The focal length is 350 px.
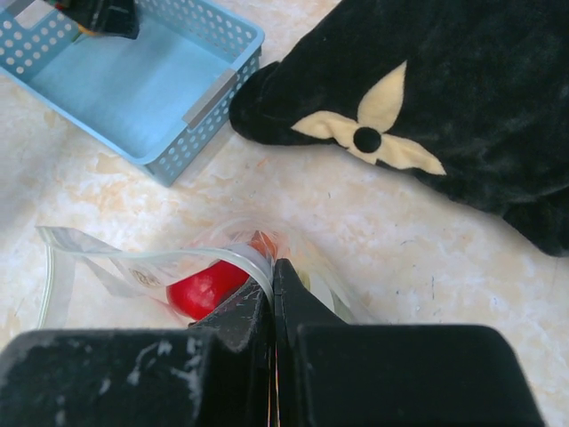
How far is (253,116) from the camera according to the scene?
0.386 metres

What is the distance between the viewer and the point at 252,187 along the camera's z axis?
41.8cm

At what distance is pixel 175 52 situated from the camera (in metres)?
0.483

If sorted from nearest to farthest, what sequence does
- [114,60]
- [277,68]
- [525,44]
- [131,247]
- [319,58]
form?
[525,44]
[319,58]
[277,68]
[131,247]
[114,60]

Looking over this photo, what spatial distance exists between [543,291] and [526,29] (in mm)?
266

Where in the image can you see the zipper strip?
(233, 259)

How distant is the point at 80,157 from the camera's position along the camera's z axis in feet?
1.435

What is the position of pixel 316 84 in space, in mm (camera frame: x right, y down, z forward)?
(32, -127, 336)

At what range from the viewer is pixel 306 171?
0.422 meters

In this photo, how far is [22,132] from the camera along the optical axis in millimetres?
452

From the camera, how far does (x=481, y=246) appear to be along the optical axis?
38.7 centimetres

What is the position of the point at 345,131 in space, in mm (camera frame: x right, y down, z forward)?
(65, -91, 371)

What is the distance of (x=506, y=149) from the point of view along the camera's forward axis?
29.9 cm

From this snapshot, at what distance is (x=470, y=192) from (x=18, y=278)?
1.633ft

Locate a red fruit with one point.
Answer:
(204,289)

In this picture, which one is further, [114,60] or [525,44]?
[114,60]

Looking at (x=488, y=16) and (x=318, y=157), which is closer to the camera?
(x=488, y=16)

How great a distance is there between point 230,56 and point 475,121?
0.316 meters

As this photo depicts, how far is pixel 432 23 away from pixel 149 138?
13.24 inches
